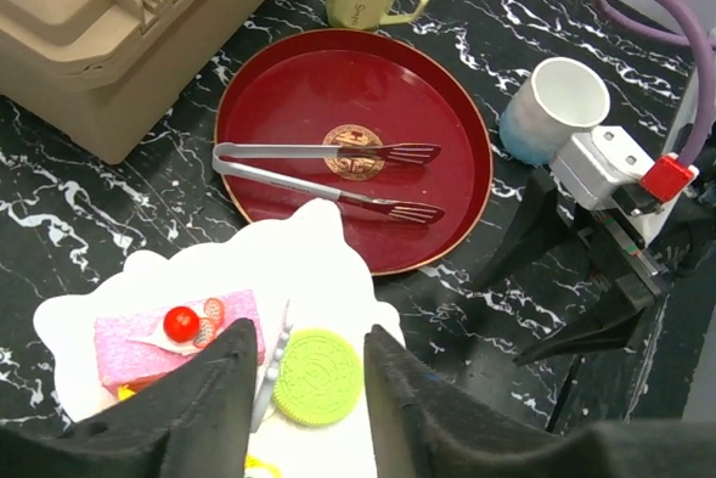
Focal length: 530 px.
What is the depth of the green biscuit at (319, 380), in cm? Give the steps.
Actual size ≈ 4.3 cm
Edges: (308, 426), (332, 332)
Apparent size = sqrt((332 - 308)^2 + (426 - 332)^2) = 97 px
Distance = focal length * actual size / apparent size = 530 * 4.3 / 97 = 23.5 cm
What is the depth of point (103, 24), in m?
0.366
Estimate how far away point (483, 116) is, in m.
0.631
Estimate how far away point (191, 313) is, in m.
0.195
